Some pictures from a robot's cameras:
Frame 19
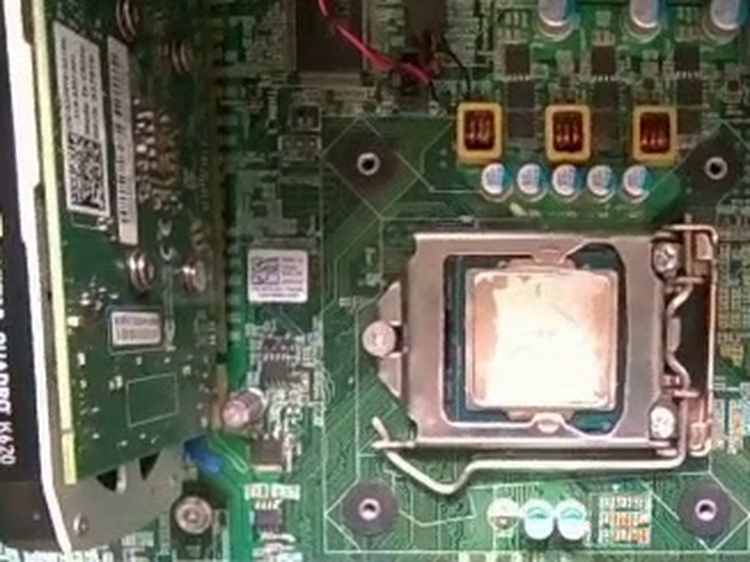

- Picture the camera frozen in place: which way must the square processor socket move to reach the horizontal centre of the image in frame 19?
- Left.
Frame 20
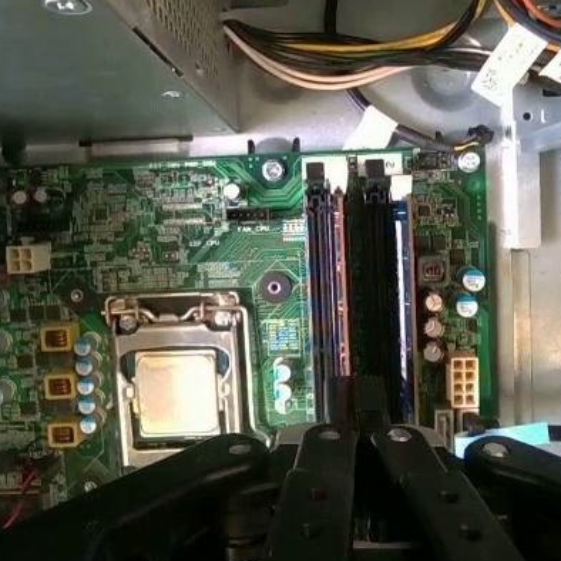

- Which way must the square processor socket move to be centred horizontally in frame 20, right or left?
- Right.
